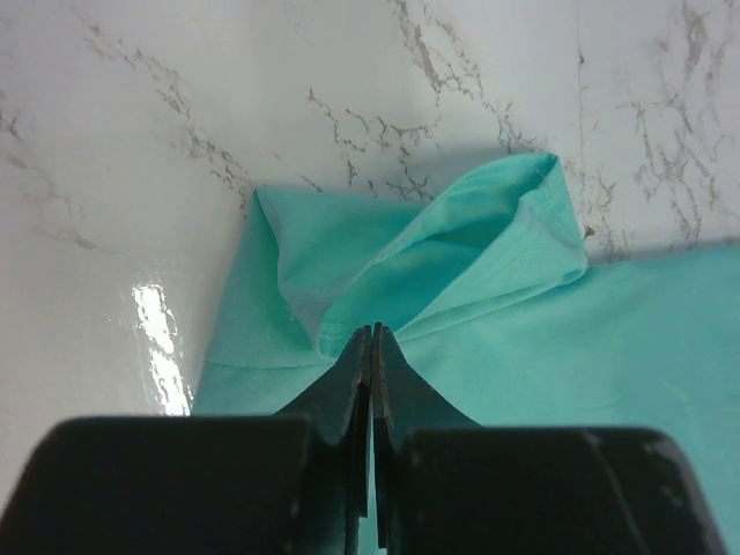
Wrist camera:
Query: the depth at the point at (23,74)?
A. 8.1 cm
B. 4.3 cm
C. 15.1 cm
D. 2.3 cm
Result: C. 15.1 cm
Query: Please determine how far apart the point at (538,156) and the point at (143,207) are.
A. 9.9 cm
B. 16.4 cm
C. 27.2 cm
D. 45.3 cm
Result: B. 16.4 cm
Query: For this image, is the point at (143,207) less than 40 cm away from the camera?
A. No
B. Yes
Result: B. Yes
